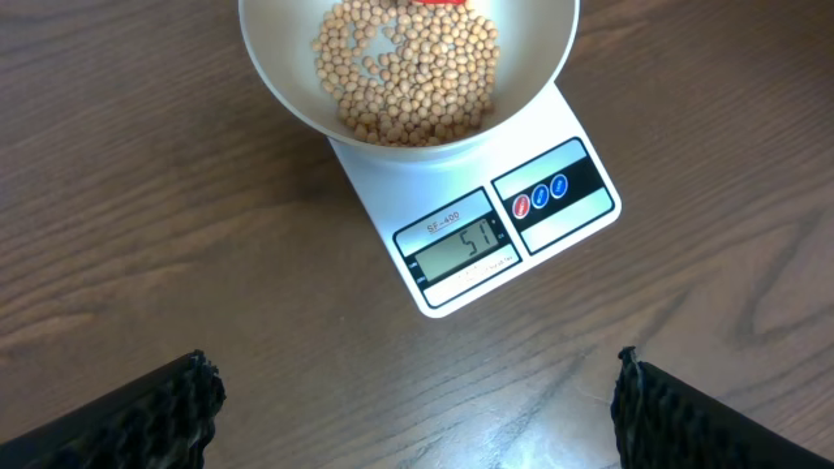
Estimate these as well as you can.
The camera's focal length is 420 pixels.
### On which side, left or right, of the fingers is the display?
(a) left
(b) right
b

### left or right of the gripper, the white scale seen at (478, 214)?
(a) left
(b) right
b

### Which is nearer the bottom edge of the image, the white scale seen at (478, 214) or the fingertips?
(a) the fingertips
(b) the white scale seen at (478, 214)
a

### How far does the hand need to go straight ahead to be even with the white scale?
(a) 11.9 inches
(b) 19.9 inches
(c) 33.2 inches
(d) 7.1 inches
d

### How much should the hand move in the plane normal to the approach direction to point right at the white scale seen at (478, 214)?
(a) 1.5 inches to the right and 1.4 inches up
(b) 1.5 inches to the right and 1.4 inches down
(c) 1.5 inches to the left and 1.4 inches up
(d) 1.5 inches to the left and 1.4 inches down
b

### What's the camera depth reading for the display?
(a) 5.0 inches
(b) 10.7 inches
b

